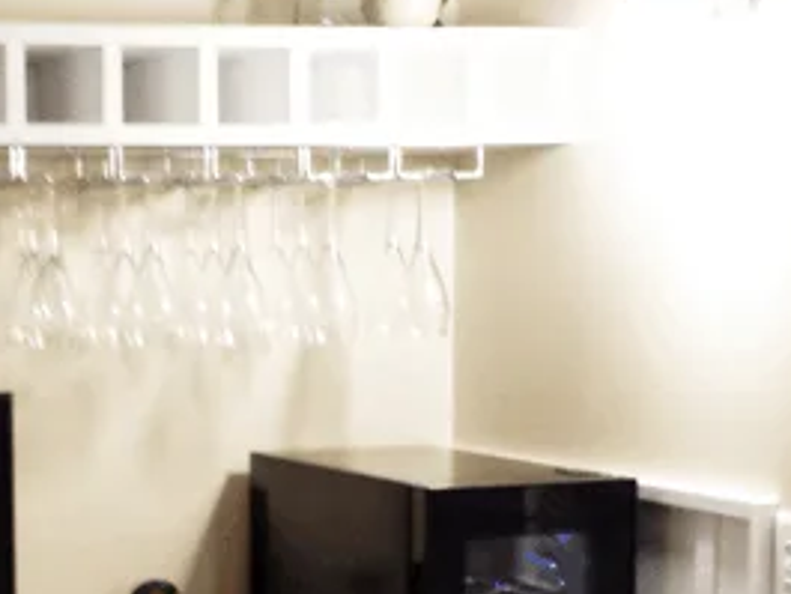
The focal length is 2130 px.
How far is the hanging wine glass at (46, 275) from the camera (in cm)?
270.5
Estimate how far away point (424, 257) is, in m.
2.90
